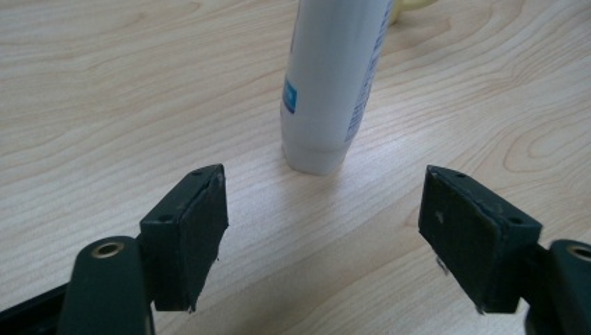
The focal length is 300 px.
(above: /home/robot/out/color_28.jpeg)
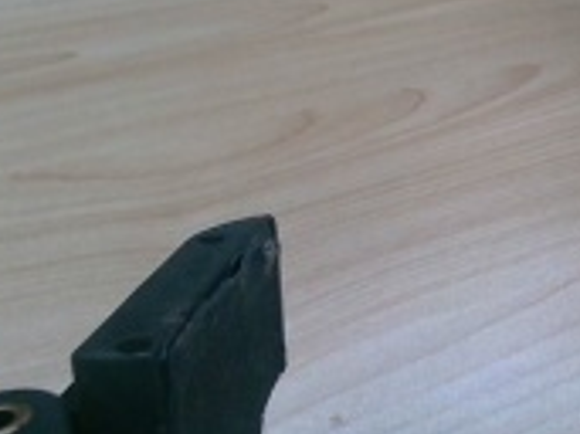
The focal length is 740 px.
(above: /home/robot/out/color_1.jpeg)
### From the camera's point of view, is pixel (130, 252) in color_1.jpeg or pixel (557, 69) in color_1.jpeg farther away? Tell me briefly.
The farther one is pixel (557, 69) in color_1.jpeg.

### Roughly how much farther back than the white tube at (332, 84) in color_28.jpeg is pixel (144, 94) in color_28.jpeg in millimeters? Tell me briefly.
It's 74 millimetres deeper.

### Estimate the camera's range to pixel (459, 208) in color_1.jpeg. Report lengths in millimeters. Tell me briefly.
Depth: 239 millimetres.

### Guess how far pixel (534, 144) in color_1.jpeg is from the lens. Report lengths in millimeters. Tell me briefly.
255 millimetres.

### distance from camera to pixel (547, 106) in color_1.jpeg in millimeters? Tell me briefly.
Pixel (547, 106) in color_1.jpeg sits about 267 millimetres away.

